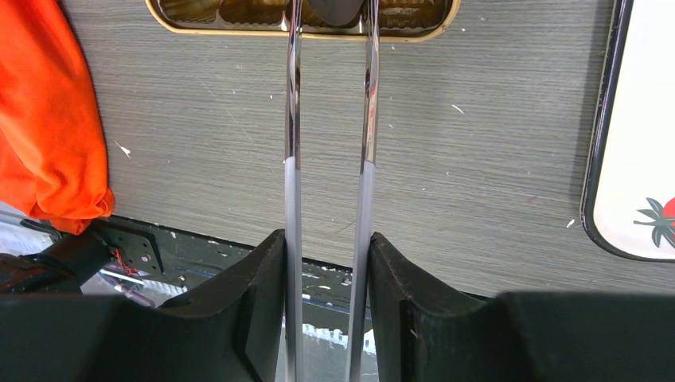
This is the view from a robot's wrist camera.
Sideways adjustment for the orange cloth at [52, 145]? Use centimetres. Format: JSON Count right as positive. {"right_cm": -26}
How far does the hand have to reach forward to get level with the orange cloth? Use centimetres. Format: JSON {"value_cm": 16}
